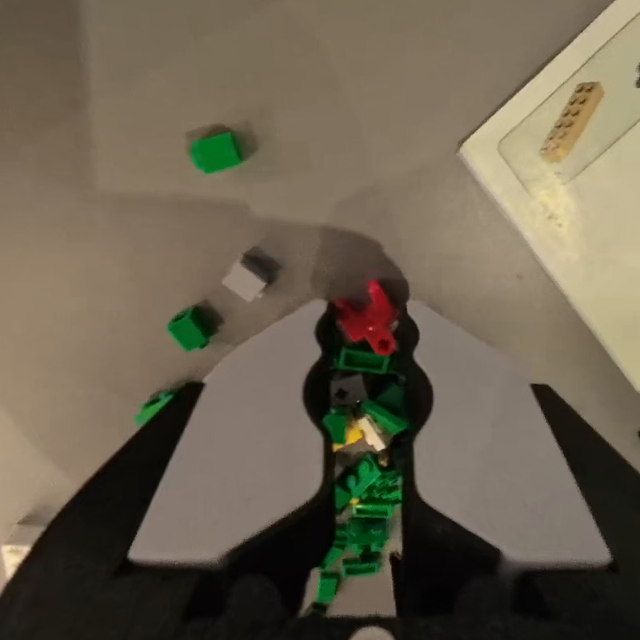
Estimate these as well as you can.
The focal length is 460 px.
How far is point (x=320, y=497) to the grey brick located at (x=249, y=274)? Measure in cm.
about 7.8 centimetres
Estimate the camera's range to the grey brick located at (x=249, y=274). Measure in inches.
about 5.3 inches
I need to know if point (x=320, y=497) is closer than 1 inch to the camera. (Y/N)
N
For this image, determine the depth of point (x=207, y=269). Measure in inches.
about 5.6 inches
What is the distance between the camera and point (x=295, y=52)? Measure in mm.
about 118 millimetres
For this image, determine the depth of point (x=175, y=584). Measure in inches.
about 2.4 inches
